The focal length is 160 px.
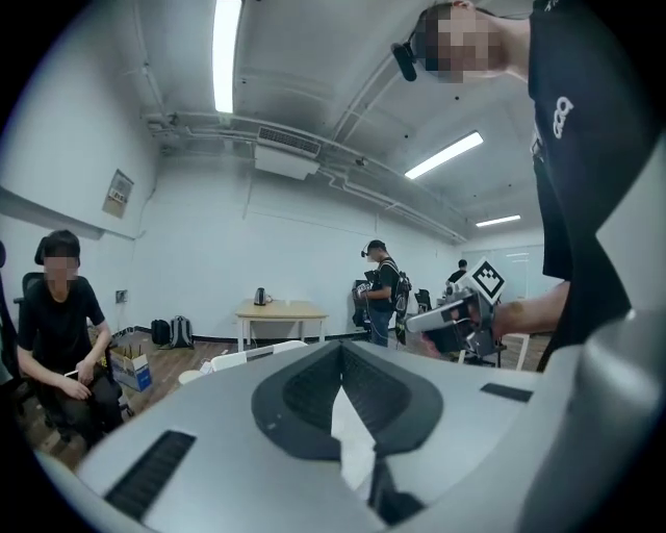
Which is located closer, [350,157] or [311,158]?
[311,158]

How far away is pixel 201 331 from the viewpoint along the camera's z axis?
1.870 metres

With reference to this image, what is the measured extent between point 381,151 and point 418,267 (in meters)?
2.972

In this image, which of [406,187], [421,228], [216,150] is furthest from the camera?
[421,228]

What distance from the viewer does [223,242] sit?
2.116m

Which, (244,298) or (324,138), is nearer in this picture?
(324,138)

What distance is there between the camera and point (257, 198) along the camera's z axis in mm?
2374

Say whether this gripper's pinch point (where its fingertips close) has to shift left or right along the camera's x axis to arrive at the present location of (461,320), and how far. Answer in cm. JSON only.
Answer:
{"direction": "right", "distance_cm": 18.8}

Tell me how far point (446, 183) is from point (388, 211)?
5.587ft

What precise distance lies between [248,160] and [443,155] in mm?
3010

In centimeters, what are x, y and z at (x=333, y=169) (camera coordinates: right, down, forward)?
(-5.9, -162.2, 240.9)

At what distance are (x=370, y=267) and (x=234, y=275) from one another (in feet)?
8.375

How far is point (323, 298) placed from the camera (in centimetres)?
279.1

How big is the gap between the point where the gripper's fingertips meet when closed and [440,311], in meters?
0.191

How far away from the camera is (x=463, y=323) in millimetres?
201

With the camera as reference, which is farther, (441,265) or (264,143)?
(441,265)

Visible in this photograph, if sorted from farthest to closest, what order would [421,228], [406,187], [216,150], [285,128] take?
[421,228] > [406,187] > [216,150] > [285,128]

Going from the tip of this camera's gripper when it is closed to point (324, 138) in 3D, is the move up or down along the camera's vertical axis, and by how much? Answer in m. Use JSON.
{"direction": "up", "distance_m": 1.736}

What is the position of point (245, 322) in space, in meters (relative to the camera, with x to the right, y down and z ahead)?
(-1.424, 0.884, 2.159)

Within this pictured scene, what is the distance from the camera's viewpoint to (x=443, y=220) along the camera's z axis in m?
4.218

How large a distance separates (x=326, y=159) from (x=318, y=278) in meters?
2.053

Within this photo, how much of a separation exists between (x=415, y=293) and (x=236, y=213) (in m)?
4.367

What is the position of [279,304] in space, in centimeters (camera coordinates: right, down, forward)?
(-80.2, 54.7, 208.5)

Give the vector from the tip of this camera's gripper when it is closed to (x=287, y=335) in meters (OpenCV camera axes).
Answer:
(-0.844, 1.144, 2.365)

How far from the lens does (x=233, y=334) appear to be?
6.892 ft

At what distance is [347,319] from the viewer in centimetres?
298.7

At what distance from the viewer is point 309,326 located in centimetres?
264.0
